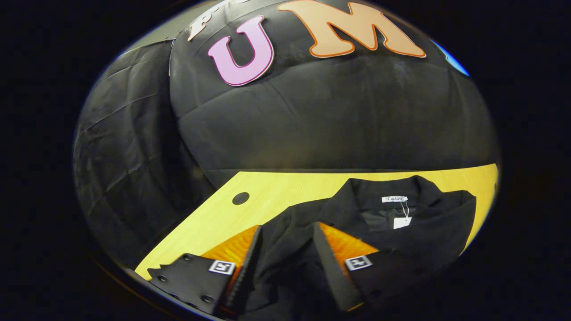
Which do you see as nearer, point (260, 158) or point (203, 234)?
point (203, 234)

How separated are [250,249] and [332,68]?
0.39 m

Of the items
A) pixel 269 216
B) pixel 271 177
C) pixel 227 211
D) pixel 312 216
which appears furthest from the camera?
pixel 271 177

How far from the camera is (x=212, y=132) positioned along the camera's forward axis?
1.741 ft

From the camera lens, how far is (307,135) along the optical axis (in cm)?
38.9

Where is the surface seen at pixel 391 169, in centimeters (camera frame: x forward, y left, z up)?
(33.9, -31.4, 1.6)

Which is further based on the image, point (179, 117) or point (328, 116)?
point (179, 117)

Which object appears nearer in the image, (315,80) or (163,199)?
(315,80)

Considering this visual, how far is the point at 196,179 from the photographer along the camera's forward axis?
0.77m

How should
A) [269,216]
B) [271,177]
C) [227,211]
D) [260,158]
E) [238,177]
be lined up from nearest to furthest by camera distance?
[269,216], [227,211], [271,177], [238,177], [260,158]

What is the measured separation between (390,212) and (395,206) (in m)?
0.02

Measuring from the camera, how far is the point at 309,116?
1.154 ft

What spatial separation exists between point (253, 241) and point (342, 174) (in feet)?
1.02

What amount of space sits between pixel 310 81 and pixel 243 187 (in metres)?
0.36

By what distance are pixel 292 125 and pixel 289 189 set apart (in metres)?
0.20

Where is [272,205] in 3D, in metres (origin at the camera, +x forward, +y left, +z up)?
(0.292, 0.019, -0.072)

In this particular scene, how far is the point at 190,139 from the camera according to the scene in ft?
2.03

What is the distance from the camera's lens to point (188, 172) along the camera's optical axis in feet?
2.45

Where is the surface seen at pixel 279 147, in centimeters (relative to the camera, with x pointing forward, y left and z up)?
(45.3, 0.8, 9.7)

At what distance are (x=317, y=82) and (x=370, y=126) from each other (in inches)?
6.93

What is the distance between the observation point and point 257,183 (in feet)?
1.27

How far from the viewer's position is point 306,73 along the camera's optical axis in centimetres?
27.7

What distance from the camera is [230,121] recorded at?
0.47m
